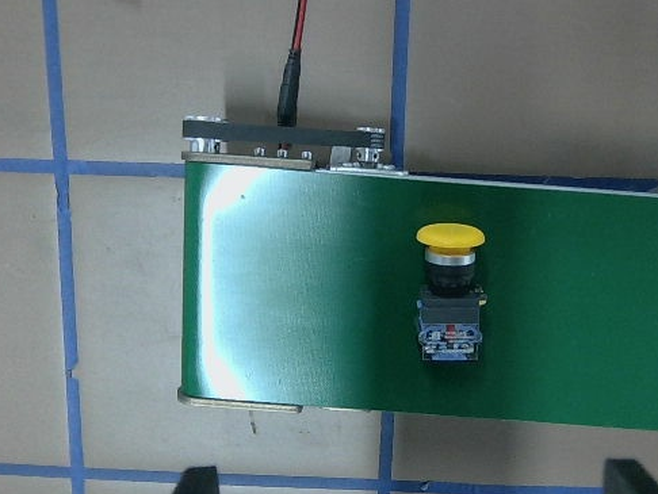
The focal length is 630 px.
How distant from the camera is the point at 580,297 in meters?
0.376

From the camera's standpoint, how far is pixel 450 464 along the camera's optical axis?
1.560ft

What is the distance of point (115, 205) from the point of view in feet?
1.489

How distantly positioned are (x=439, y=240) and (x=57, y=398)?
31.9 centimetres

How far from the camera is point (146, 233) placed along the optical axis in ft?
1.496

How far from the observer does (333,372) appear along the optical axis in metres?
0.390

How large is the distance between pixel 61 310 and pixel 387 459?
26.8 centimetres

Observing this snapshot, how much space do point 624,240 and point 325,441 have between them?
26.0cm

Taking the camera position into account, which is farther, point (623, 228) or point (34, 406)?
point (34, 406)

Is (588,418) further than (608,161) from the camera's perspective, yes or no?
No

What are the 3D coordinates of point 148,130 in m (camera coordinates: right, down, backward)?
(-0.125, -0.081, -0.443)

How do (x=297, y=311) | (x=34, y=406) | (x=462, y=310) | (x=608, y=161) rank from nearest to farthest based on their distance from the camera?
(x=462, y=310)
(x=297, y=311)
(x=608, y=161)
(x=34, y=406)

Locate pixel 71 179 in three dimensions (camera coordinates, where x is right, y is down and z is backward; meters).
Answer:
(-0.182, -0.048, -0.452)

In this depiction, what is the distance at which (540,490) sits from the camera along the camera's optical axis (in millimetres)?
474

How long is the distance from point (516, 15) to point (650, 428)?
282 millimetres

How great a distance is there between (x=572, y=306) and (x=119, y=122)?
0.325 metres

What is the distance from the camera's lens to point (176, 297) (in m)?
0.464

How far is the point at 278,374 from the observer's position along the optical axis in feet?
1.286

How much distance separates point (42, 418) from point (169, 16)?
12.29 inches

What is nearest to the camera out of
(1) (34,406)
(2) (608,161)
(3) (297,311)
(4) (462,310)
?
(4) (462,310)

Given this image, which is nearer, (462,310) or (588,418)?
(462,310)

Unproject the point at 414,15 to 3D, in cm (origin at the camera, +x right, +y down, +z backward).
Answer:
(5.8, -15.5, -41.9)

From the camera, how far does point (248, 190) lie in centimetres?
37.4
